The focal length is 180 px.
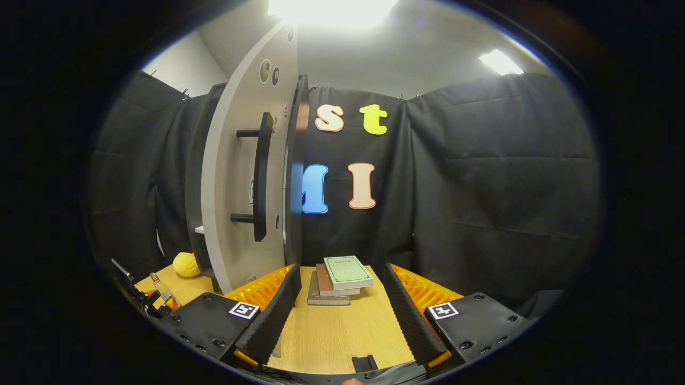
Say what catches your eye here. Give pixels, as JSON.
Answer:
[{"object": "cabinet door", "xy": [241, 176]}, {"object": "counter", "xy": [342, 332]}]

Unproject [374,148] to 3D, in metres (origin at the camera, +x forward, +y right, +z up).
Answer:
(0.978, 0.189, 0.324)

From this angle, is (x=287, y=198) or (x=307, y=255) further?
(x=307, y=255)

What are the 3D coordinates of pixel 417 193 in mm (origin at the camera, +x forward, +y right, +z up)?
(893, 412, 20)

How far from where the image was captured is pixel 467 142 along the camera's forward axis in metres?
0.607

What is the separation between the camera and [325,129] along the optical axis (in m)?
0.906

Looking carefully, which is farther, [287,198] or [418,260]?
[418,260]

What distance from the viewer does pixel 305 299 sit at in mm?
532

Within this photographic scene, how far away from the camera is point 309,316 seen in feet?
1.428

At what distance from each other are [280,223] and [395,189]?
2.478ft

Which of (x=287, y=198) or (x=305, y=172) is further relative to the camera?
(x=305, y=172)

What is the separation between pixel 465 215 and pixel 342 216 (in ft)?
2.064

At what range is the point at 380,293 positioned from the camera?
585mm

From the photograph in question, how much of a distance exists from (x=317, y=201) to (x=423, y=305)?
0.824 m

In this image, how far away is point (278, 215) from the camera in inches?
14.44

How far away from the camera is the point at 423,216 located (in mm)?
833

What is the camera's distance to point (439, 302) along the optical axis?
0.241ft

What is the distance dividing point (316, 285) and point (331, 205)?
47.1 cm
